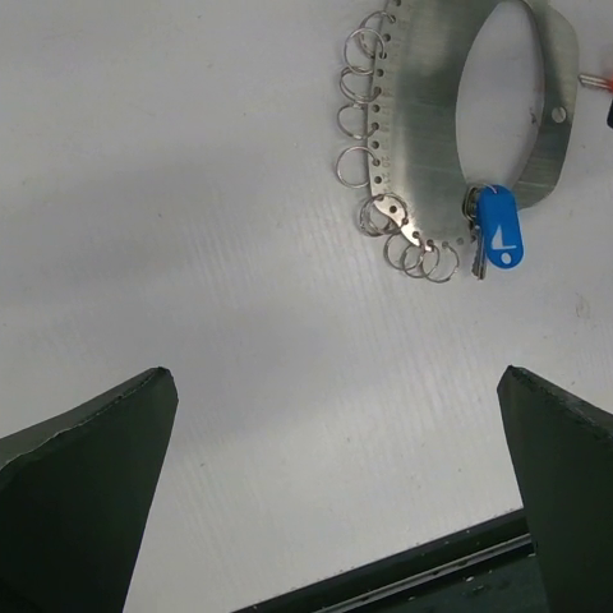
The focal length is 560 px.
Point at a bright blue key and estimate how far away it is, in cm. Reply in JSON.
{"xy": [498, 211], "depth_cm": 30.8}
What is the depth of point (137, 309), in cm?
30.5
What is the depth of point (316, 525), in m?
0.34
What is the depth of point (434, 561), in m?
0.35
